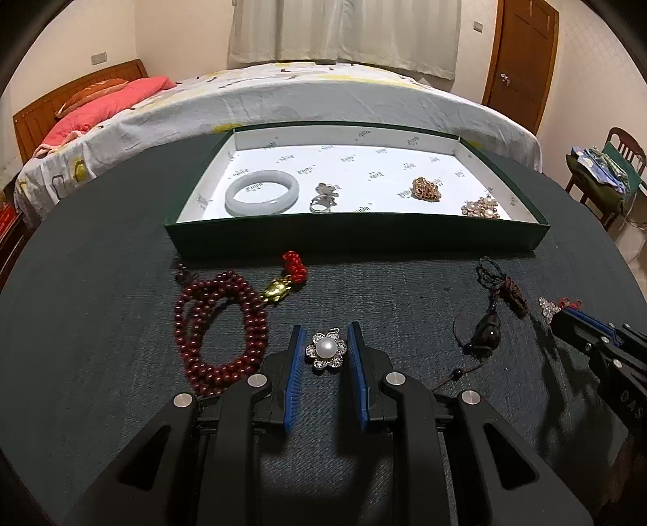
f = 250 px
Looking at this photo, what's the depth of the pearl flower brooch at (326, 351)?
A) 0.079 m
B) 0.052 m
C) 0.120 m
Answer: C
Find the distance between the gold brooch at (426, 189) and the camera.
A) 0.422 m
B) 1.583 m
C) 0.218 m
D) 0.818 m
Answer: C
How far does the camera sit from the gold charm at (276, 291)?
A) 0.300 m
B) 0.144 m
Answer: B
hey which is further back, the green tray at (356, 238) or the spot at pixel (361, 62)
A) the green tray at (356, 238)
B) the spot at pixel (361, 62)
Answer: B
